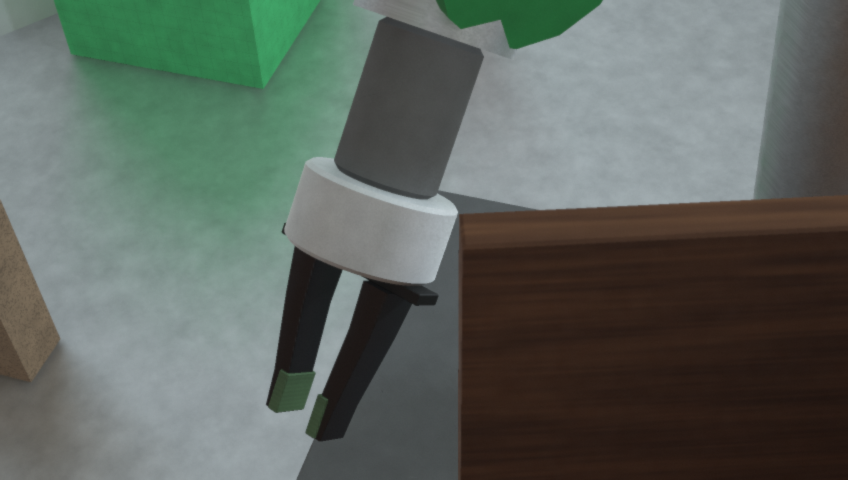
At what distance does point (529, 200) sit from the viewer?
89.01 inches

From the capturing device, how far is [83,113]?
8.172 ft

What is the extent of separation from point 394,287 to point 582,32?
89.26 inches

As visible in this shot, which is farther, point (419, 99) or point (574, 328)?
point (419, 99)

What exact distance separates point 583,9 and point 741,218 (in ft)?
0.729

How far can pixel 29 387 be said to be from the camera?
1.953 meters

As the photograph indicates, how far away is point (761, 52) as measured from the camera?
2.597 meters

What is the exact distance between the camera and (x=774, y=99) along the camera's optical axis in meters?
0.575

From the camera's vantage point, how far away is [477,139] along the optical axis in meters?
2.399

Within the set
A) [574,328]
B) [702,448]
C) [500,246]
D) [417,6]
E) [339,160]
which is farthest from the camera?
[339,160]

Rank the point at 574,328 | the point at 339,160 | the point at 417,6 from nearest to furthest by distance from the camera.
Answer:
the point at 574,328
the point at 417,6
the point at 339,160

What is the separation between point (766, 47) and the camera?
8.566 ft

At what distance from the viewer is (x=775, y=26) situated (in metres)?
2.670

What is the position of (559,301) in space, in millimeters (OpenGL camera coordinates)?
(40, -18, -313)

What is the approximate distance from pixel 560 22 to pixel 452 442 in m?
0.402

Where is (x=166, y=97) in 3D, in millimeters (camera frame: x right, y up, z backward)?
(-609, 337, -2525)

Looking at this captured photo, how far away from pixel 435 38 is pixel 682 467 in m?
0.218

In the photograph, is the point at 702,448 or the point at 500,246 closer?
the point at 500,246

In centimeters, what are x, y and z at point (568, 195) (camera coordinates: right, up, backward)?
(30.7, 9.5, -226.9)

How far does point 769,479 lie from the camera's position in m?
0.393

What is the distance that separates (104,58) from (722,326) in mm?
2501

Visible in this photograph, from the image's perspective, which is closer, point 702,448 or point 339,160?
point 702,448

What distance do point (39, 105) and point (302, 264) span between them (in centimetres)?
217.7
